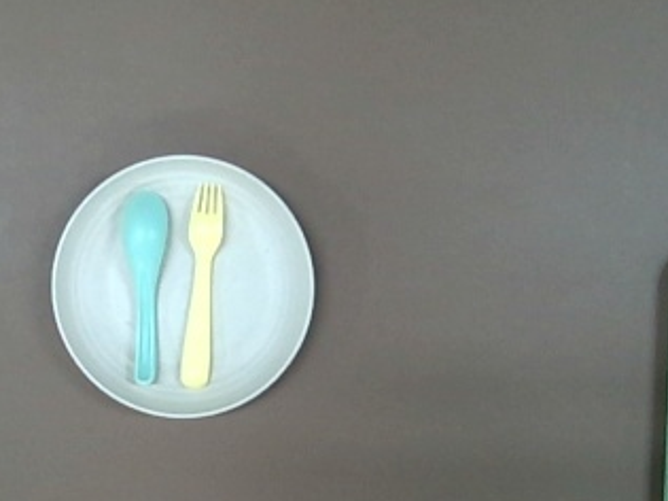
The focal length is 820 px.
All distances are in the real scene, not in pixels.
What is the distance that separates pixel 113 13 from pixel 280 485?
1.276ft

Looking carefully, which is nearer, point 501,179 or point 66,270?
point 66,270

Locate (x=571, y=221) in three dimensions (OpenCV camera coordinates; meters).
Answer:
(0.180, -0.021, 0.671)

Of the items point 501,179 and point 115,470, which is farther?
point 501,179

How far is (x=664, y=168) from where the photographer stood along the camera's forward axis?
2.238ft

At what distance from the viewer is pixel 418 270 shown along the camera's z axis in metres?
0.655

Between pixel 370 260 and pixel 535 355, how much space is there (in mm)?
149

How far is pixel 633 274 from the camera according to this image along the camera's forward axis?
676 mm

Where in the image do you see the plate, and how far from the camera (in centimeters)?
(96,289), 61.9 centimeters

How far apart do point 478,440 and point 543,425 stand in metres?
0.052

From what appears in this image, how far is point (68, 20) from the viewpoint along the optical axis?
2.047 feet

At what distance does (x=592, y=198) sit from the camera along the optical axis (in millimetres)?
674

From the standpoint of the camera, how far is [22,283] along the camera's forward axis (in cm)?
61.4

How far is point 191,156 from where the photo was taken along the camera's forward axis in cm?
62.4

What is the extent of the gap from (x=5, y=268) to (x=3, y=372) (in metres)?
0.082

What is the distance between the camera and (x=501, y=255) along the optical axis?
66.3 cm

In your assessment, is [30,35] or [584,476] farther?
[584,476]

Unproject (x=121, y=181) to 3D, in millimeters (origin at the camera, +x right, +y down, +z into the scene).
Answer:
(-162, -53, 617)
